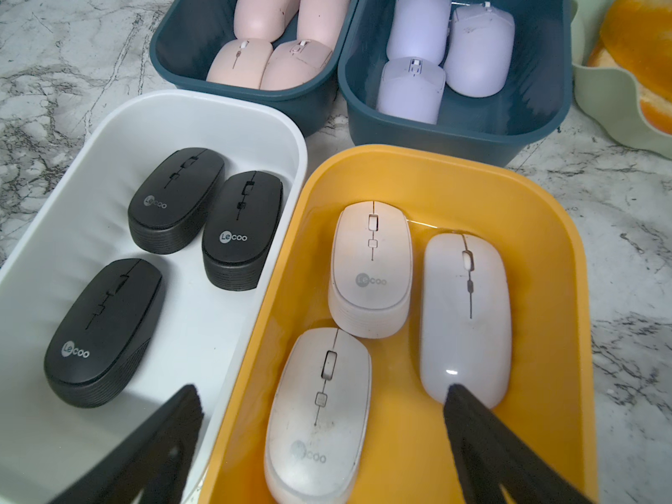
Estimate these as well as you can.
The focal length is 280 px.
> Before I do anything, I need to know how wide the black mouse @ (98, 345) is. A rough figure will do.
approx. 59 millimetres
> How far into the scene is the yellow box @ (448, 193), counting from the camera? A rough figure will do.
approx. 201 millimetres
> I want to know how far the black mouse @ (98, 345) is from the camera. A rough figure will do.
approx. 188 millimetres
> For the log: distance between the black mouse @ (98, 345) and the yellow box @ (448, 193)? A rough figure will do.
approx. 258 millimetres
